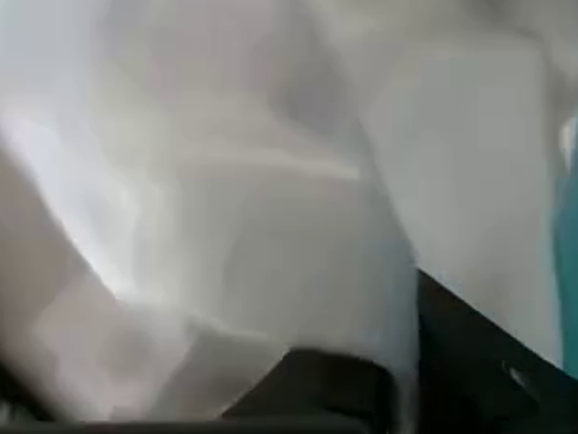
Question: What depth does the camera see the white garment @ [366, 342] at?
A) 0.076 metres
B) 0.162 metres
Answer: A

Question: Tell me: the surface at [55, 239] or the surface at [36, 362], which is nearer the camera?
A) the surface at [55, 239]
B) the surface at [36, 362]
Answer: A

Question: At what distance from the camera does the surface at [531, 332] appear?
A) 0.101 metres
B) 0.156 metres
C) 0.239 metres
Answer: C

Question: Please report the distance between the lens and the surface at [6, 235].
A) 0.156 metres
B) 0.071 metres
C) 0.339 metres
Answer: C

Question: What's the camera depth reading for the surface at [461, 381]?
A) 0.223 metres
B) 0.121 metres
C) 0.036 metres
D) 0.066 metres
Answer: D

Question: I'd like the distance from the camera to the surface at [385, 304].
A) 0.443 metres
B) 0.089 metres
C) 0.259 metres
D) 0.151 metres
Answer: B

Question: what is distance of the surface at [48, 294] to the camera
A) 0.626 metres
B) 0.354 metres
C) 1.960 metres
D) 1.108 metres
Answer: B

